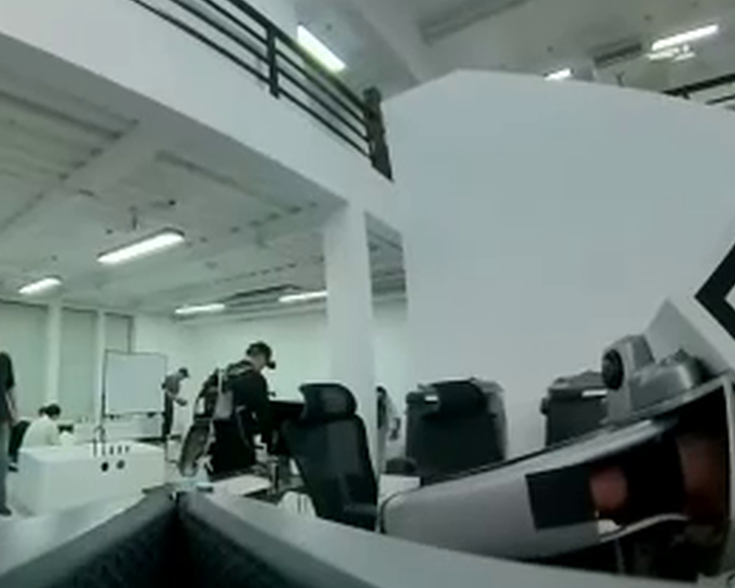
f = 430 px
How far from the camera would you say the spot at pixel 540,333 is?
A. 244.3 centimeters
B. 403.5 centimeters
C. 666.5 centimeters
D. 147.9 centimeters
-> B. 403.5 centimeters
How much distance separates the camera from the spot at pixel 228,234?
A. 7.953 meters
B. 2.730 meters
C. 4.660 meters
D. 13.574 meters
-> C. 4.660 meters
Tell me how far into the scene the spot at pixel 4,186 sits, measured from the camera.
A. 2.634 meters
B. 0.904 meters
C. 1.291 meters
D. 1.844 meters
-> A. 2.634 meters
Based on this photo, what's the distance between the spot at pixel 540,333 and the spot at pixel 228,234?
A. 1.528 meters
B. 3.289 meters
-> B. 3.289 meters
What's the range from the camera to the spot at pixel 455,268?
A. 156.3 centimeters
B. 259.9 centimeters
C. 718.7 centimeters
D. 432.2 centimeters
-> D. 432.2 centimeters
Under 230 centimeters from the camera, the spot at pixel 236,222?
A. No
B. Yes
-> A. No
